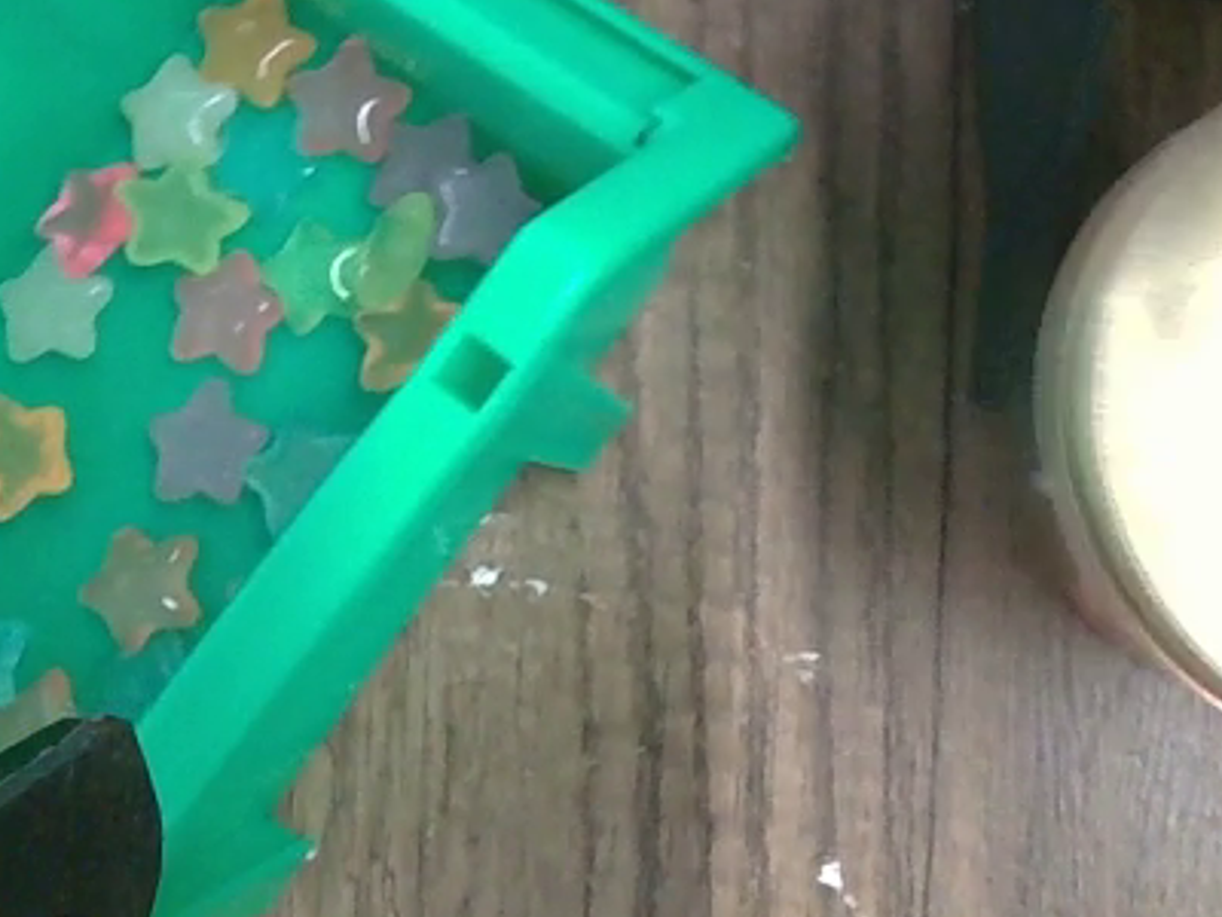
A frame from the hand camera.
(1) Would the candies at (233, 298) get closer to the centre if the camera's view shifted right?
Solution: No
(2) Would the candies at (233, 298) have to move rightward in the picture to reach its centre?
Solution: Yes
